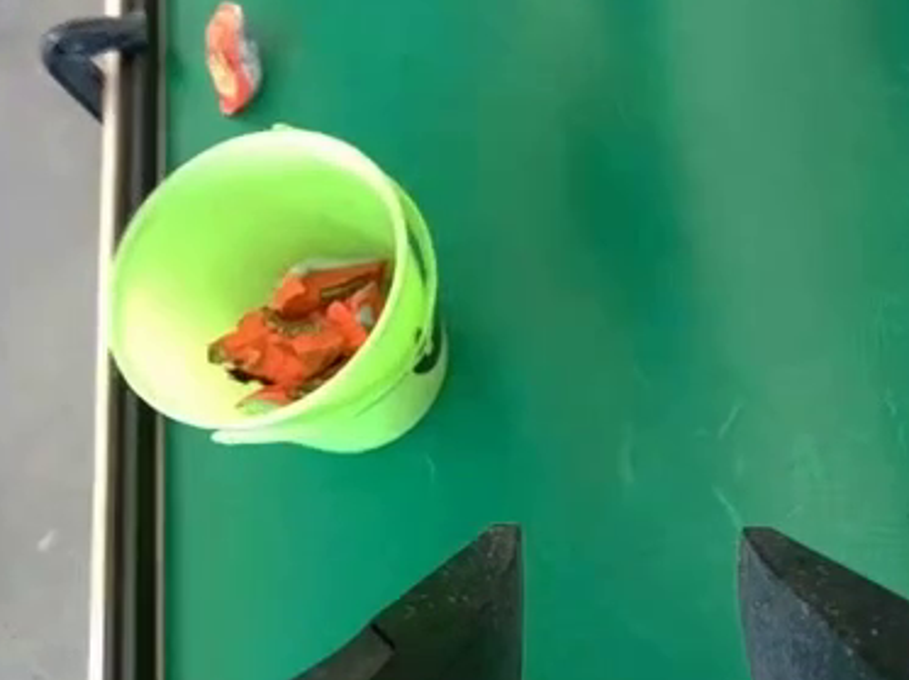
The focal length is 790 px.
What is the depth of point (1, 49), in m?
1.88
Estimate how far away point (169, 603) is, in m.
0.44
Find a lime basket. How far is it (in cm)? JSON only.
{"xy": [276, 286], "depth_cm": 44.1}
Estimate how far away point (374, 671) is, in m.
0.07
